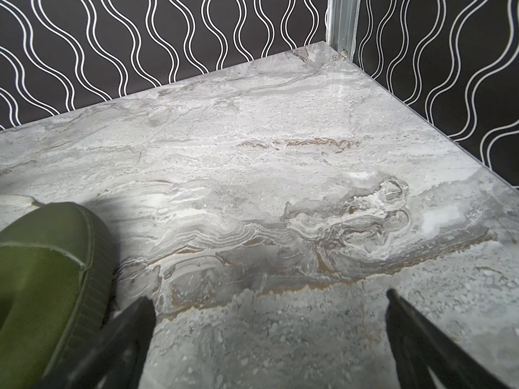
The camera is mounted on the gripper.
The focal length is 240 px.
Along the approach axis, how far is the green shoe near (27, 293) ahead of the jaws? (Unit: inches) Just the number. 1.0
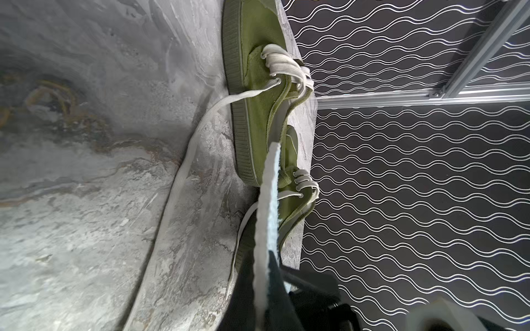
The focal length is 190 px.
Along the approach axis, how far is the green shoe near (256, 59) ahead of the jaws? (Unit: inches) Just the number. 7.1
